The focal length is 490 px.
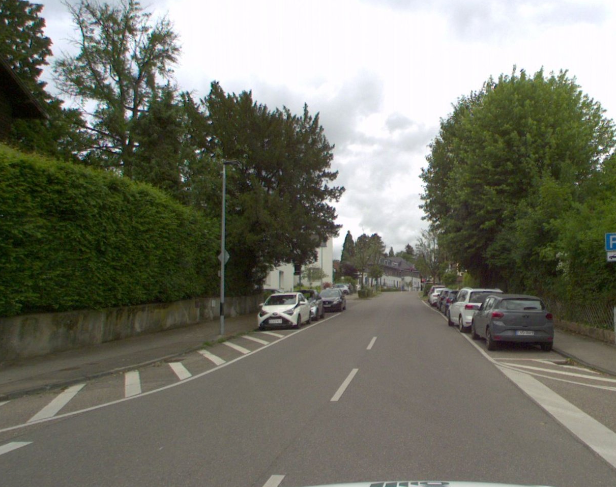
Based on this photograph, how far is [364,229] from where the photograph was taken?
5546cm

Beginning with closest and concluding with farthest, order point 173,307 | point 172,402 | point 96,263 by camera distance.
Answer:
point 172,402 < point 96,263 < point 173,307

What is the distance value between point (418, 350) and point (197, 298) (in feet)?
41.1

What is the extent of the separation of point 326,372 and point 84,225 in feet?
25.5

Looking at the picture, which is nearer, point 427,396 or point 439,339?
point 427,396

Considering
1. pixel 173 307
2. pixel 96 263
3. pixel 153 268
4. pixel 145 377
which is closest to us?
pixel 145 377

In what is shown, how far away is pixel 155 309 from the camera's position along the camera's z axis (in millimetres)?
18611

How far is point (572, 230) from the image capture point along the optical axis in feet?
46.9

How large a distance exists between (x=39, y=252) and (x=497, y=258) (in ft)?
68.9

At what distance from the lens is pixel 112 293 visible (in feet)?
51.1

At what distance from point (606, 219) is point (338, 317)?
15.4m

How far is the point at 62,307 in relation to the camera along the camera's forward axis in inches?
543

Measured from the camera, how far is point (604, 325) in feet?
43.5

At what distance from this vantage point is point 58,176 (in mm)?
13324

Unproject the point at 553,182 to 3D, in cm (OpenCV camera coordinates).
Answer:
(1117, -279, 2113)

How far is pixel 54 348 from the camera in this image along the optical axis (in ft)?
45.2

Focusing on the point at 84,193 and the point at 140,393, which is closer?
the point at 140,393

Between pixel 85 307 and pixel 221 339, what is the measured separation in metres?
3.84

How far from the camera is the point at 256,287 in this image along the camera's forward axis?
99.0 ft

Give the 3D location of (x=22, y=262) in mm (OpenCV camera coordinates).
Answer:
(-6198, 498, 12538)

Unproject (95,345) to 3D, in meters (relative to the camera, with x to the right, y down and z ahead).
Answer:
(-5.89, 2.96, 15.35)

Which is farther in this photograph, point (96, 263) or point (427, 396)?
point (96, 263)

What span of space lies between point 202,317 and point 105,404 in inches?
615
